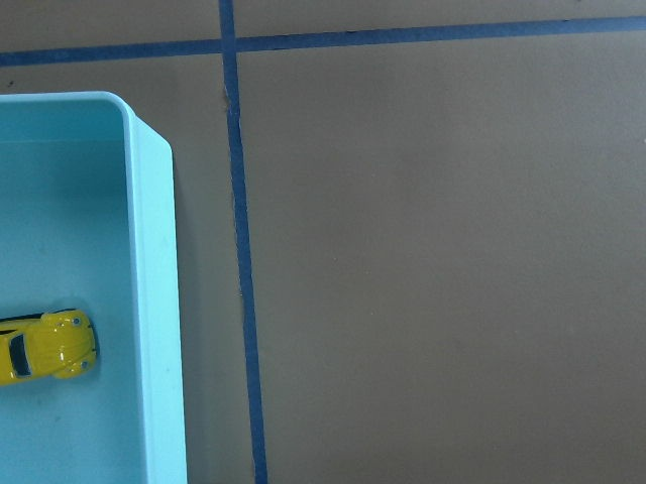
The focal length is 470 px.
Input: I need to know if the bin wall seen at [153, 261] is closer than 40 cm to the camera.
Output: Yes.
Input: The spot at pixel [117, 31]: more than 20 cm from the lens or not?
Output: Yes.
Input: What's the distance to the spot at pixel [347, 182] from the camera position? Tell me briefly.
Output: It's roughly 35.5 cm from the lens.
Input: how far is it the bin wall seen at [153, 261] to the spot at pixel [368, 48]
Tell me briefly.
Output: It's about 21.7 cm.
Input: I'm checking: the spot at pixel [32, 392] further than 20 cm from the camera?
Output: Yes.
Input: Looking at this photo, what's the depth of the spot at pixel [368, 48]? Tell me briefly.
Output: It's 34.8 cm away.
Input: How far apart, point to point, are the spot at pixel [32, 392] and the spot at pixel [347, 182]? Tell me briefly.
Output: Close to 29.2 cm.
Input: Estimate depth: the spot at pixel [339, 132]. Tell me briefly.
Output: Depth: 35.2 cm.
